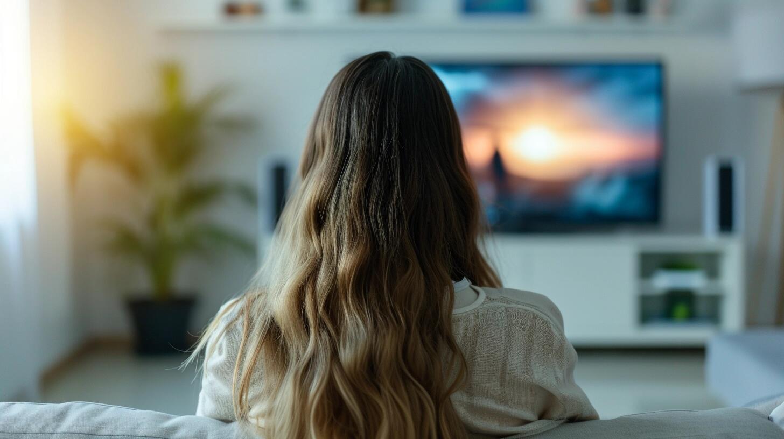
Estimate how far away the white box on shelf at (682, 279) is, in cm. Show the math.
Opposite edges: (650, 279), (708, 279)
Physical size ~ 30.0 cm
Size in pixels = 708 - 650 = 58 px
Focal length ~ 700 px
Depth = focal length * physical size / size in pixels = 700 * 30.0 / 58 = 362.1 cm
